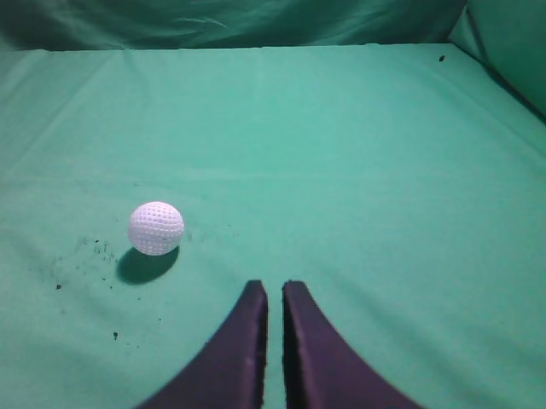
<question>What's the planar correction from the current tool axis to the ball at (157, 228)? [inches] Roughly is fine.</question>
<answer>Left 3 in and down 3 in</answer>
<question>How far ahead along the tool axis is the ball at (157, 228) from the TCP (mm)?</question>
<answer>157 mm</answer>
